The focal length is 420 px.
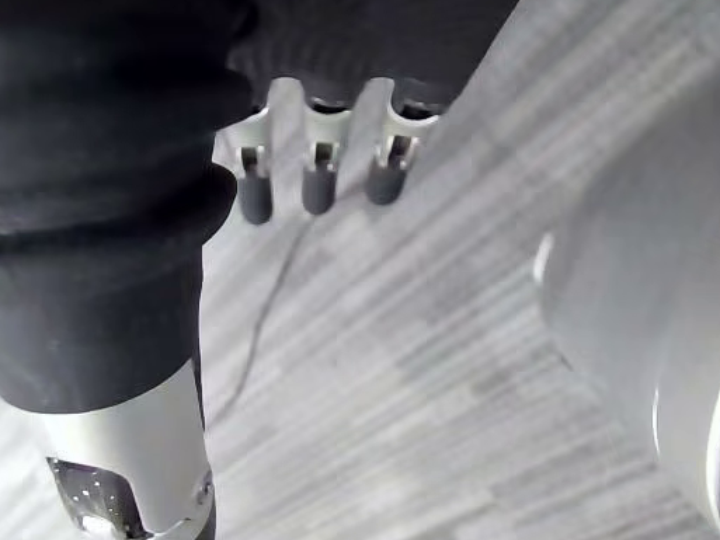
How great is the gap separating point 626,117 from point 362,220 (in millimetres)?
354

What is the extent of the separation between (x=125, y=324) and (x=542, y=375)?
58.2 cm

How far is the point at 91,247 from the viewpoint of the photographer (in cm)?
5.1

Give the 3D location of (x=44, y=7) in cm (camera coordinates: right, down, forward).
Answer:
(-2.7, -2.3, 3.5)

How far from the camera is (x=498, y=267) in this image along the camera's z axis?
0.581 m

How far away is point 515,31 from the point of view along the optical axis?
0.564 metres

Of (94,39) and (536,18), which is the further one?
(536,18)

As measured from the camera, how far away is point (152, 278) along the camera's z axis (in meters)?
0.059

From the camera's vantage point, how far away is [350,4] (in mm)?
68

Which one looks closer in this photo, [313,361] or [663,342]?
[663,342]

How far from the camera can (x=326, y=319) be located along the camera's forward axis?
2.311 feet

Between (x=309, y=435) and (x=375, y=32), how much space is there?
736 millimetres

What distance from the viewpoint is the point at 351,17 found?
7.1cm

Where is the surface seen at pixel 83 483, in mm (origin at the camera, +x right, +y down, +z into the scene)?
(-44, 34, 64)

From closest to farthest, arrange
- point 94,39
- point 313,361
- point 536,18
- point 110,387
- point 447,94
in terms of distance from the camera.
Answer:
point 94,39 < point 110,387 < point 447,94 < point 536,18 < point 313,361

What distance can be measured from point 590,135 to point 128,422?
23.36 inches

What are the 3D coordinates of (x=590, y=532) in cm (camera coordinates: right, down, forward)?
(28.3, 32.5, 54.0)

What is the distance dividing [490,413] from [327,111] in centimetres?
54.8

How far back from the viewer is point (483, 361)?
59.3cm

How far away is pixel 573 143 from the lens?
54.1 cm

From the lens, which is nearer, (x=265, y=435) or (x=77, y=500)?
(x=77, y=500)

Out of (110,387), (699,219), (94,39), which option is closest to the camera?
(94,39)
